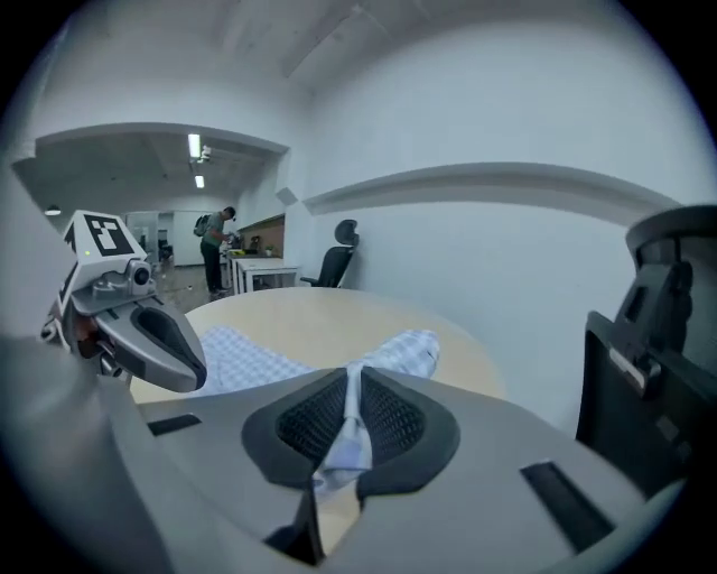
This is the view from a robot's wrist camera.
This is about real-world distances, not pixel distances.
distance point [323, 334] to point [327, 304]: 26.1 centimetres
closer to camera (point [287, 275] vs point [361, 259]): point [361, 259]
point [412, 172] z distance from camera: 89.1 centimetres
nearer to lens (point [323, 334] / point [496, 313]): point [323, 334]
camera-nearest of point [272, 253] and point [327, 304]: point [327, 304]
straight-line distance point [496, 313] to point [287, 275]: 208.8 centimetres
